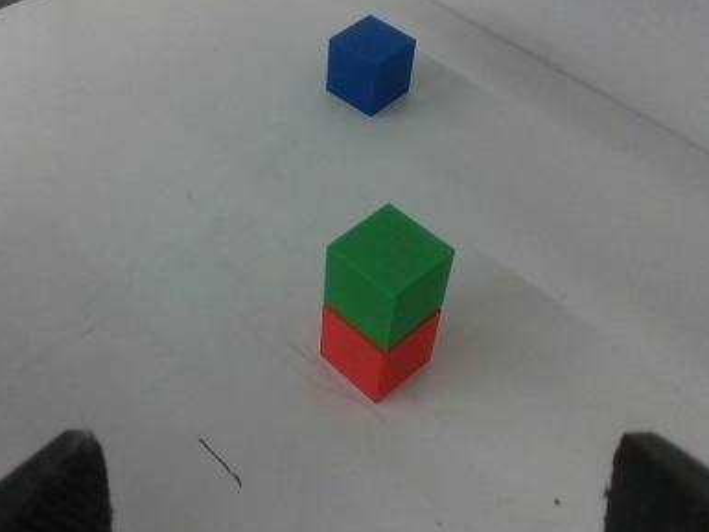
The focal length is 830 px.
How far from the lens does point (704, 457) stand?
19.75 inches

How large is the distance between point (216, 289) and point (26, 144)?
209 mm

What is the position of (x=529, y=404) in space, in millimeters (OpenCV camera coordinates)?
(106, 84, 514)

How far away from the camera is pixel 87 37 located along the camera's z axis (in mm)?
729

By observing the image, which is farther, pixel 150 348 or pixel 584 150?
pixel 584 150

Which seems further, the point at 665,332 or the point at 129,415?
the point at 665,332

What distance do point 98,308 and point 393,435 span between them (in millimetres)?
205

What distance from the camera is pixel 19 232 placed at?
0.565 meters

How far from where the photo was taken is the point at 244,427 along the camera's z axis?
480 mm

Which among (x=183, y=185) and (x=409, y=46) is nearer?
(x=183, y=185)

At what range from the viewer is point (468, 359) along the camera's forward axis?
531mm

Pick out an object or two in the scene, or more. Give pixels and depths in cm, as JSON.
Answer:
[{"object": "blue cube", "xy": [371, 65], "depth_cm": 65.3}, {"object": "green cube", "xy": [385, 273], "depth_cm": 44.3}, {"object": "red cube", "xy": [376, 352], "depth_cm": 47.3}]

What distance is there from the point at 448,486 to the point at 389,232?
0.146 metres

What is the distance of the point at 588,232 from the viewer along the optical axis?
622 mm

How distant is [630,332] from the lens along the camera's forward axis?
561mm

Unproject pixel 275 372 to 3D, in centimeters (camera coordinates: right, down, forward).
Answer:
(-4.9, 6.6, 50.8)

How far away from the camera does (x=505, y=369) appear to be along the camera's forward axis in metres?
0.530

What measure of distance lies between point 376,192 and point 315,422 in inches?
8.17
